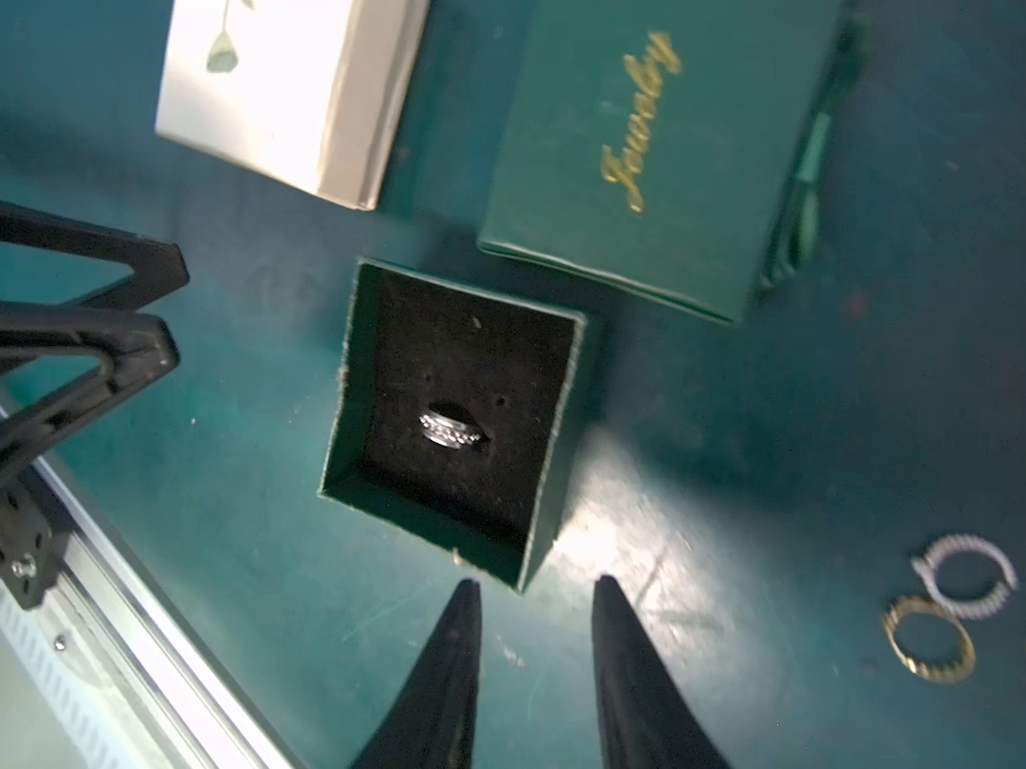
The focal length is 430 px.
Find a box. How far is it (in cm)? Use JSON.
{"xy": [666, 134], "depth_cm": 11.9}
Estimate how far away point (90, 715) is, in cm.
26.1
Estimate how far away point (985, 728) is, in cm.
11.7
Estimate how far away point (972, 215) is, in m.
0.11
